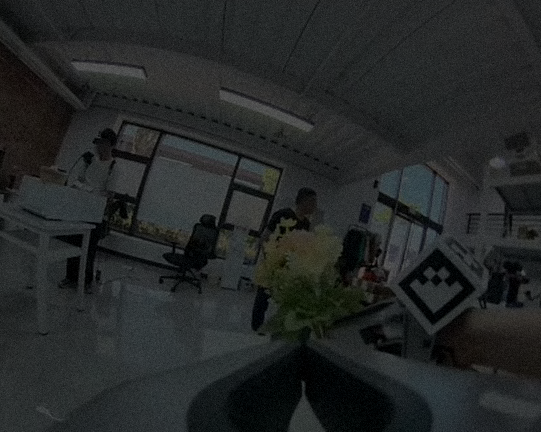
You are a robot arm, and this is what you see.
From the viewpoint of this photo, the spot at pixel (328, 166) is 4.14m away.
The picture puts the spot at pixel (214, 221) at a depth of 3.23m.
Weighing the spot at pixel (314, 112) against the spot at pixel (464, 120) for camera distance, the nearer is the spot at pixel (464, 120).
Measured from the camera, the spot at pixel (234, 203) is 4.07m away.
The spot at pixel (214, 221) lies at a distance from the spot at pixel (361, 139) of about 2.65m.
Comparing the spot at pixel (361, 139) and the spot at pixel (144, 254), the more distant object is the spot at pixel (144, 254).
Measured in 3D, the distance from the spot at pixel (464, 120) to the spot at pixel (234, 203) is 3.88m.
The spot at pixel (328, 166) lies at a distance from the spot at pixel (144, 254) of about 4.02m.
